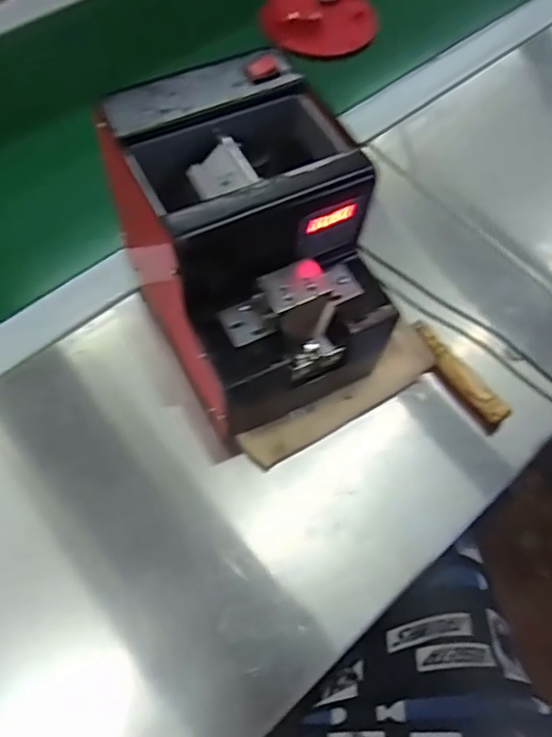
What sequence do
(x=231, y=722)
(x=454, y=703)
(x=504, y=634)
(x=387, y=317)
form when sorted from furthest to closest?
(x=231, y=722), (x=504, y=634), (x=454, y=703), (x=387, y=317)

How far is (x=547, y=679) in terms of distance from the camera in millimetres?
775

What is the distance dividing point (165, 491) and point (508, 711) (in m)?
0.47

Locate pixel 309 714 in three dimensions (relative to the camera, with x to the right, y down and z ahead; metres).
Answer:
(0.029, 0.304, 0.479)

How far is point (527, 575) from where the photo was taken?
77.4cm

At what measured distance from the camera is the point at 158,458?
0.77 meters

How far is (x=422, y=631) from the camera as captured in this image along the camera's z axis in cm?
50.8

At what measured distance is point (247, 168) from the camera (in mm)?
326

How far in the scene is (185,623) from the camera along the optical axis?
2.399 feet

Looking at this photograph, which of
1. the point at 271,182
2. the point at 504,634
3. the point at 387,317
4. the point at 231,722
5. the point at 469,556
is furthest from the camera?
the point at 231,722

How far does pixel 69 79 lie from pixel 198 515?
0.55 metres

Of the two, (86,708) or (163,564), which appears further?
(163,564)

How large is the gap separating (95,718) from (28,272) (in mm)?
513

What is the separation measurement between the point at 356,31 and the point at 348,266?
1.282 ft

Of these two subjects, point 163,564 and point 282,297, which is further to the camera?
point 163,564

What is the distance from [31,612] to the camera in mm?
632

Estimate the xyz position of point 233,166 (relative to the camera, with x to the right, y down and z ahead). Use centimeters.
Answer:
(-2.5, -11.5, 32.9)

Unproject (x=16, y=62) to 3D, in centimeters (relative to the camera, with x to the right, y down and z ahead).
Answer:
(-26.0, -30.5, 57.4)

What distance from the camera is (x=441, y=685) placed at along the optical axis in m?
0.48

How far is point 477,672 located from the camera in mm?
486

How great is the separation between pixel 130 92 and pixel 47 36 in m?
0.33

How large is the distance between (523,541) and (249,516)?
1.625ft

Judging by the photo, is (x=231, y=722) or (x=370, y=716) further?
(x=231, y=722)
